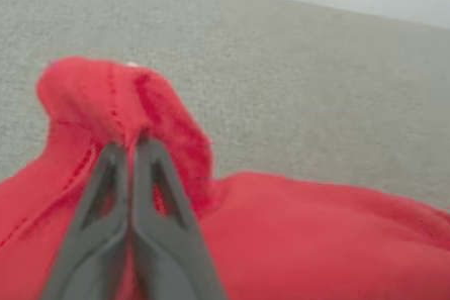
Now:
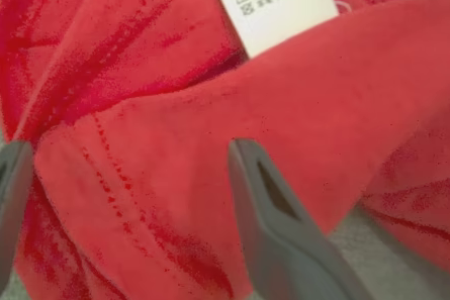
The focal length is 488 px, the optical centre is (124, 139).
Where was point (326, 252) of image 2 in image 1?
on the gripper
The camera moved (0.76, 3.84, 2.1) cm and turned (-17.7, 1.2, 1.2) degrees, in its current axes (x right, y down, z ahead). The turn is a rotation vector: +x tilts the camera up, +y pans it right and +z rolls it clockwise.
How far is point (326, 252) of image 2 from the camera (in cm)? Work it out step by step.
In image 1: it moves with the camera, so can't triangulate
Depth ≈ 7.7 cm
